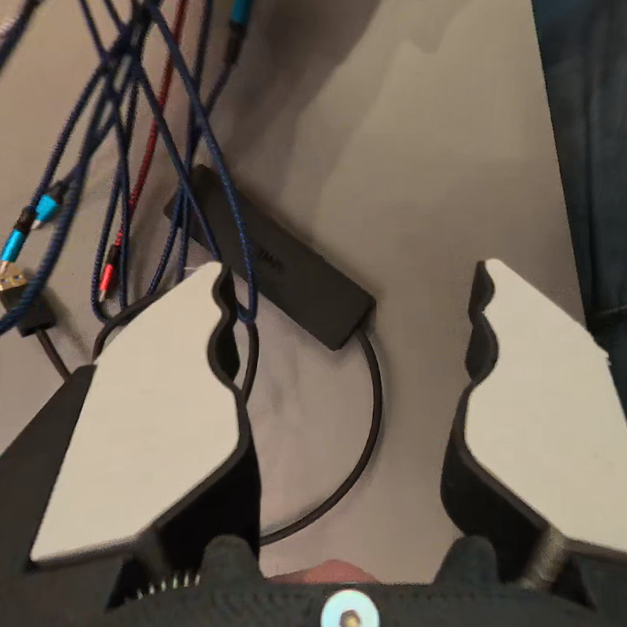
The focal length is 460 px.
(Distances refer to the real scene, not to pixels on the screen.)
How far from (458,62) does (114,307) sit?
0.677 ft

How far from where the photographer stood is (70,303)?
249 millimetres

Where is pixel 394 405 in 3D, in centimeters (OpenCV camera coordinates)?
(3.9, 4.2, 21.6)

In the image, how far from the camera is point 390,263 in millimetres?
216

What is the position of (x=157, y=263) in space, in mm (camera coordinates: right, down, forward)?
(-77, -26, 239)

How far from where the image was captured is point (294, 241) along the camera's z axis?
21.5 centimetres

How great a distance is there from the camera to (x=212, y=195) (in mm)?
223

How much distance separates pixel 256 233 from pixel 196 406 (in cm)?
14.7

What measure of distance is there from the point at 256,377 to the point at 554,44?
25.5cm

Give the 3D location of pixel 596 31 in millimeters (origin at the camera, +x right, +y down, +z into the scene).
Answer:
(160, -160, 244)

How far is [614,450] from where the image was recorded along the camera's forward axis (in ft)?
0.225

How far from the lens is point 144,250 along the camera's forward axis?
24.1 cm

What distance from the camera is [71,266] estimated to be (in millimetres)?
249

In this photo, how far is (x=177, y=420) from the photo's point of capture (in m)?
0.080

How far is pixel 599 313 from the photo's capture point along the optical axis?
0.247m
